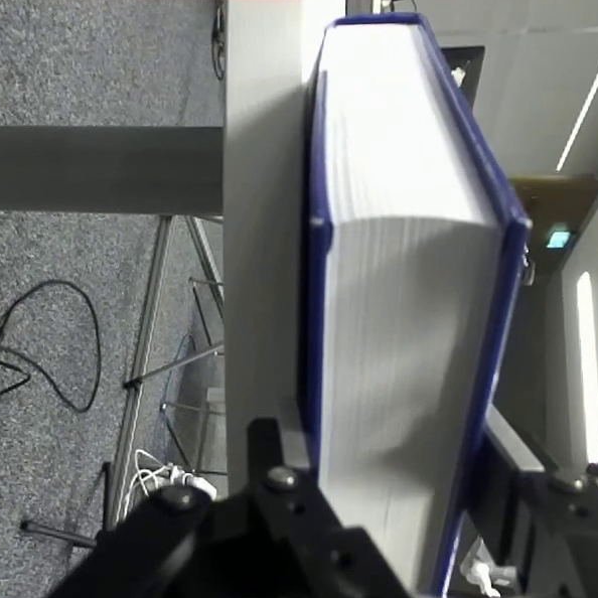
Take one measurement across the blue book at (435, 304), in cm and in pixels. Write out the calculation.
Physical size: about 4.0 cm
Edges: (306, 300), (511, 307)
Size in pixels = sqrt((511 - 306)^2 + (307 - 300)^2) = 205 px
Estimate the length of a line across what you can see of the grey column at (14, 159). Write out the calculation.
Physical size: about 8.3 cm
Edges: (14, 210), (15, 127)
Size in pixels = sqrt((15 - 14)^2 + (210 - 127)^2) = 83 px
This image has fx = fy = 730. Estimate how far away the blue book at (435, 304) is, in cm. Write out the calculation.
Depth = focal length * physical size / size in pixels = 730 * 4.0 / 205 = 14.2 cm
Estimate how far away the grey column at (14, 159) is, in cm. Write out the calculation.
Depth = focal length * physical size / size in pixels = 730 * 8.3 / 83 = 73.0 cm
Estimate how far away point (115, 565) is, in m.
0.10
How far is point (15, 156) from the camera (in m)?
0.74
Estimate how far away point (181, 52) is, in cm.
225.4
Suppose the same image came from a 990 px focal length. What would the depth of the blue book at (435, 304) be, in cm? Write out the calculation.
Depth = focal length * physical size / size in pixels = 990 * 4.0 / 205 = 19.3 cm
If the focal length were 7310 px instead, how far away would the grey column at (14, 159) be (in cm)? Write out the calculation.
Depth = focal length * physical size / size in pixels = 7310 * 8.3 / 83 = 731.0 cm
